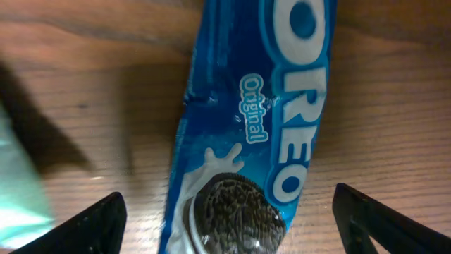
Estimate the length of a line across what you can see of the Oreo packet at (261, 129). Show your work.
Physical span ≈ 5.0 cm
Edge pixels: (184, 113), (314, 140)
Apparent span = √((314 - 184)² + (140 - 113)²) = 133 px
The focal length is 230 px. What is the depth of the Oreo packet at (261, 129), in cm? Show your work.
Depth = focal length · physical span / apparent span = 230 · 5.0 / 133 = 8.6 cm
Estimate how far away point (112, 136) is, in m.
0.109
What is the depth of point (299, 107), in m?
0.081
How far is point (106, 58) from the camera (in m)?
0.104
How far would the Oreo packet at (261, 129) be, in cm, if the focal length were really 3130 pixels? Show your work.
Depth = focal length · physical span / apparent span = 3130 · 5.0 / 133 = 117.7 cm
